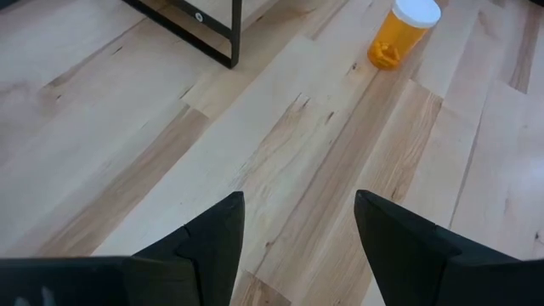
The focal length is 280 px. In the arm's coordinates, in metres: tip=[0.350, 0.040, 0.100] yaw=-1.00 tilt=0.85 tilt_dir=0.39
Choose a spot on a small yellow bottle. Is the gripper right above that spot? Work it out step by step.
Small yellow bottle: at (414, 14)
Where the gripper would land: (261, 249)
Error right in the image ≈ 0.126 m
Error up in the image ≈ 0.197 m
Image right, in the arm's axes = (cos(yaw), sin(yaw)) = (cos(-1.00), sin(-1.00)) = (0.540, -0.841)
Image up, in the arm's axes = (-sin(yaw), cos(yaw)) = (0.841, 0.540)
Move = error right * image right + error up * image up = 0.126 * (0.540, -0.841) + 0.197 * (0.841, 0.540) = (0.234, 0.000) m
New position = tip + move = (0.350, 0.040) + (0.234, 0.000) = (0.584, 0.040) m
Distance to move = sqrt(0.234^2 + 0.000^2) = 0.234 m
Lined up (within 0.02 m)? 0.234 >= 0.02, so no
